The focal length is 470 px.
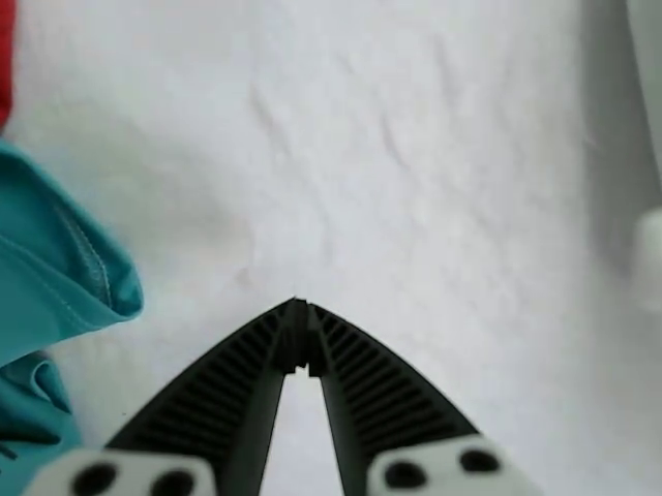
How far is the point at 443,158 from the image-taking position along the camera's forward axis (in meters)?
0.145

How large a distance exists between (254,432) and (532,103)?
4.64 inches

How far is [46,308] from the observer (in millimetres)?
148

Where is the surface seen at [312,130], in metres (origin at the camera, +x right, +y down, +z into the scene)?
(-0.005, -0.036, 0.142)

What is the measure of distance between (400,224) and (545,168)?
4.8cm

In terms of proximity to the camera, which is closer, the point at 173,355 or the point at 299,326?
the point at 299,326

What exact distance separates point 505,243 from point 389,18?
0.259ft

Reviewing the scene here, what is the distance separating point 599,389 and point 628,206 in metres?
0.072

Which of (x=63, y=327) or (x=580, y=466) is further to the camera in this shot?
(x=580, y=466)

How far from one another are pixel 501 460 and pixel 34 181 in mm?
130

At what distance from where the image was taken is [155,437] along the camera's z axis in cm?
8.3

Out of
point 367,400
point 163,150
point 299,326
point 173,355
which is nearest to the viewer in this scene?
point 367,400

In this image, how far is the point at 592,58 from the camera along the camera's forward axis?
0.439ft

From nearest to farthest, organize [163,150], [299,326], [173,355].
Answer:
1. [299,326]
2. [163,150]
3. [173,355]

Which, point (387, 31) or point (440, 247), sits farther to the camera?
point (440, 247)

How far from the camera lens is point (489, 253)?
0.157 m

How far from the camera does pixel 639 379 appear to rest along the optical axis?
17.5 centimetres

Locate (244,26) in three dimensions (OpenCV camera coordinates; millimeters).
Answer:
(-24, -62, 131)

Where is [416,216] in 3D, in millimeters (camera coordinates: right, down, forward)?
(28, -10, 152)

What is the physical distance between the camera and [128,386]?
0.178m

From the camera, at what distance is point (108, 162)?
0.480ft

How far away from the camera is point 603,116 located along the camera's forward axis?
0.140 meters
